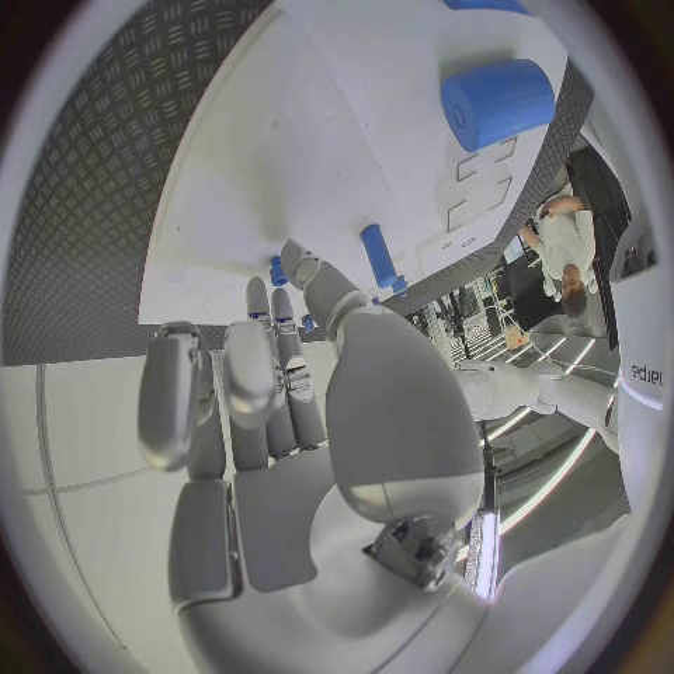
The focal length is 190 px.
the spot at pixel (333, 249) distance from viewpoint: 16.5cm
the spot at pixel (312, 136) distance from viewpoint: 7.1cm
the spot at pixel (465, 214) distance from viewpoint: 13.4cm
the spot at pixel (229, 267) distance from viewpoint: 13.7cm
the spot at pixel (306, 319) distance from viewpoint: 30.2cm
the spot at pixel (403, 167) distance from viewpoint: 10.0cm
